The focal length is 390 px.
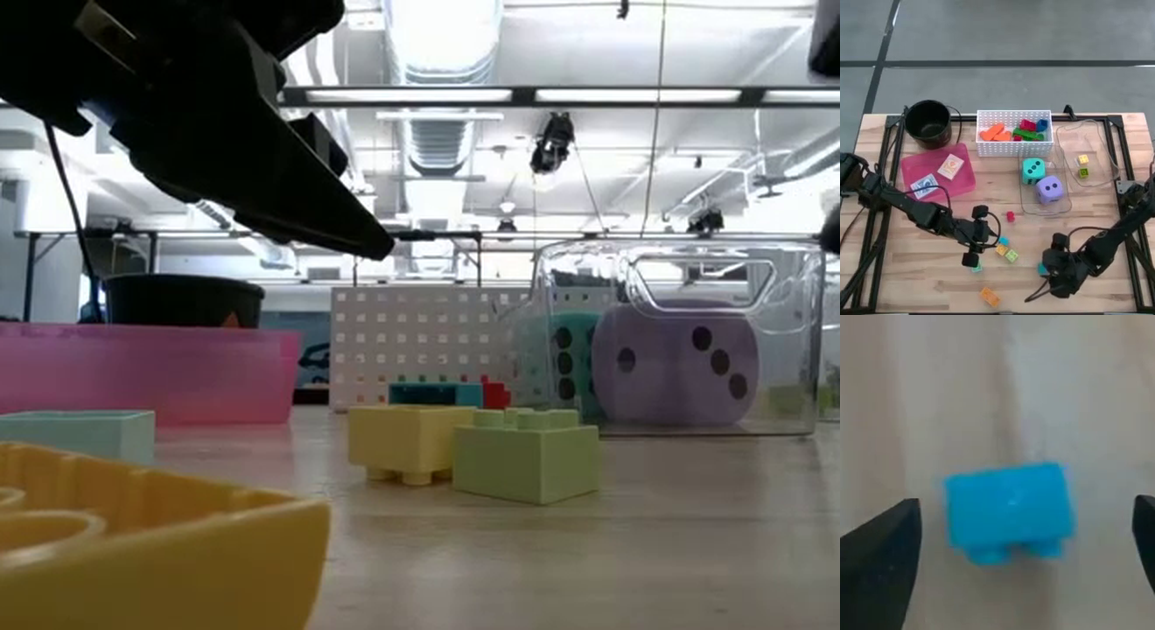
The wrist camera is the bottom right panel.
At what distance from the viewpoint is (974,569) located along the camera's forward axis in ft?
0.438

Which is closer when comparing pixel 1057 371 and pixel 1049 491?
pixel 1049 491

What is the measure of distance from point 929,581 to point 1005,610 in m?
0.028

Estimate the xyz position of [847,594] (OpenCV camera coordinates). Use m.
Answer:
(-0.025, 0.020, 0.065)

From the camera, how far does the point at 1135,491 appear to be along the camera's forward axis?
13.2 centimetres

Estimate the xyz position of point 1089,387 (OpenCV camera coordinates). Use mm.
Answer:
(33, -31, 140)

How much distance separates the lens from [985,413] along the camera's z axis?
5.64 inches

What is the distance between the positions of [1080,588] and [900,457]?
77 millimetres

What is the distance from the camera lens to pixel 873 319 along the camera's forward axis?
0.157 metres

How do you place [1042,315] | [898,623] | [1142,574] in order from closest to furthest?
1. [898,623]
2. [1142,574]
3. [1042,315]

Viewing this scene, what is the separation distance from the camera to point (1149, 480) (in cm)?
13.2

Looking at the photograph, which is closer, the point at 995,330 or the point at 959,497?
the point at 959,497

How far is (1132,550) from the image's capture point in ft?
0.421

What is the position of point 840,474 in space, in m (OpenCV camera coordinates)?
(-0.058, 0.001, 0.146)

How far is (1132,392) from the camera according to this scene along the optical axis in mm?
138

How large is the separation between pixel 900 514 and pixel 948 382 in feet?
0.226

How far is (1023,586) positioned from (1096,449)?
0.172 feet

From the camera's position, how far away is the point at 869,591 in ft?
0.242

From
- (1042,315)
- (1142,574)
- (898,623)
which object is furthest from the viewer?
(1042,315)

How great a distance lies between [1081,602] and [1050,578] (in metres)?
0.012

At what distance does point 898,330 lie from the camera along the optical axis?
0.507ft

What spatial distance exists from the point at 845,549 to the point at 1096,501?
85 millimetres
